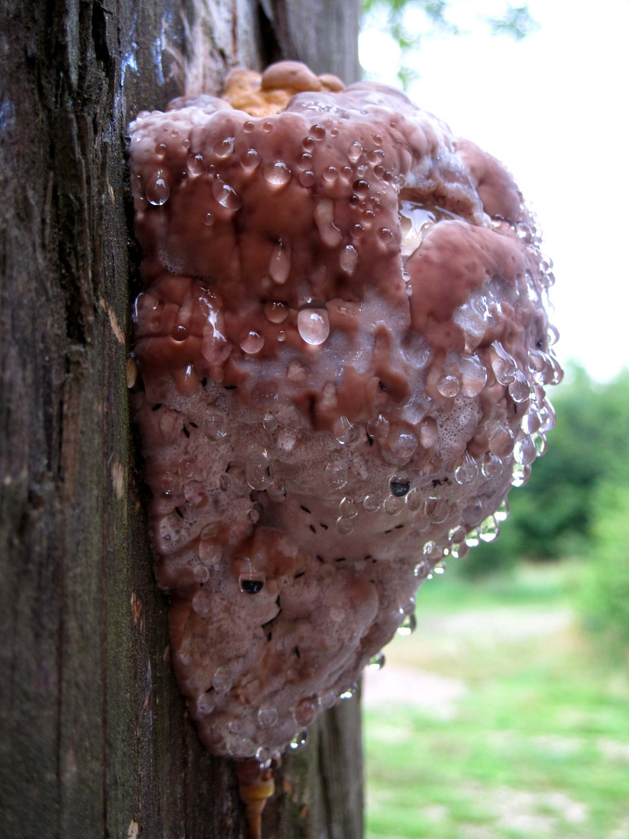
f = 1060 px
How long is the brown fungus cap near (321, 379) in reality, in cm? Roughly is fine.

14cm

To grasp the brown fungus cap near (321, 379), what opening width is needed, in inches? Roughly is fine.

3in

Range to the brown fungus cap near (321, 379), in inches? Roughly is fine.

8in

